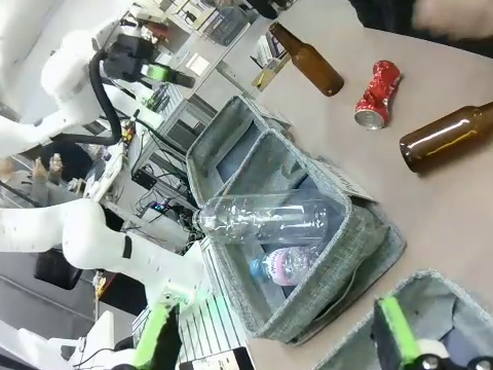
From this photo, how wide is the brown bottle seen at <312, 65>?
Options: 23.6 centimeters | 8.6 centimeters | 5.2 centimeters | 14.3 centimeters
5.2 centimeters
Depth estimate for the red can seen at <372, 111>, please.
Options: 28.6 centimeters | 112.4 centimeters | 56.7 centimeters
56.7 centimeters
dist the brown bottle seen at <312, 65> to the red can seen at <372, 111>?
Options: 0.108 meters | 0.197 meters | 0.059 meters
0.197 meters
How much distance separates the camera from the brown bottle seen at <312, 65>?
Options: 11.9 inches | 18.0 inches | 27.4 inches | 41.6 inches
27.4 inches
